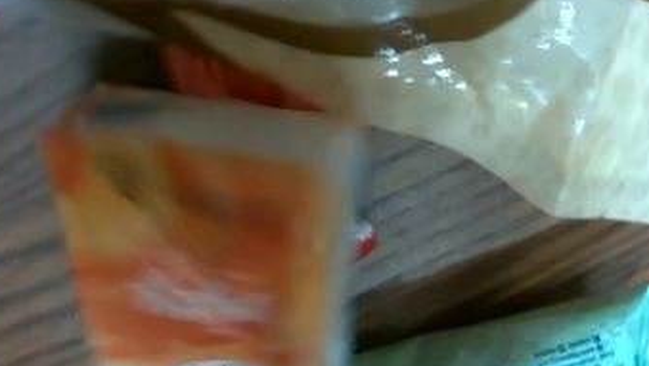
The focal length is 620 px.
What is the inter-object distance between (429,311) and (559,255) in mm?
38

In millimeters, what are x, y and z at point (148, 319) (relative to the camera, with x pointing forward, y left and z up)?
(113, 31, -24)

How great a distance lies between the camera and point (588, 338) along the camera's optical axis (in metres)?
0.14

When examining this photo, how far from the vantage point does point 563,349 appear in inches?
5.64

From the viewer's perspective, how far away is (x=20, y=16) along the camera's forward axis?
0.12 meters

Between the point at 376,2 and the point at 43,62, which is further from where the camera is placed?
the point at 43,62

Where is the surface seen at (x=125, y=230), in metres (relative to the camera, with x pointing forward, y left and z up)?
(0.106, 0.033, -0.008)

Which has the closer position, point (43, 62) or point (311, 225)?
point (311, 225)

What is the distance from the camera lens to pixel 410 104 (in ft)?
0.38

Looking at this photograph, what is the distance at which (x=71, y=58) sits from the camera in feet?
0.41

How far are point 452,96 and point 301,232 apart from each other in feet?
0.12

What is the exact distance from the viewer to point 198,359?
4.59 inches

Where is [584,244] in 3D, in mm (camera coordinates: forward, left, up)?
(164, -71, -17)

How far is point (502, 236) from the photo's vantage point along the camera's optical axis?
0.16 m

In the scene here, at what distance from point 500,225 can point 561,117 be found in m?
0.05

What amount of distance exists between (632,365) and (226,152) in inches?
4.36

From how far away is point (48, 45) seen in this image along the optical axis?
0.12m

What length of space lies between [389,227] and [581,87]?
0.06m

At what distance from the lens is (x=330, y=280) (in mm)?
108
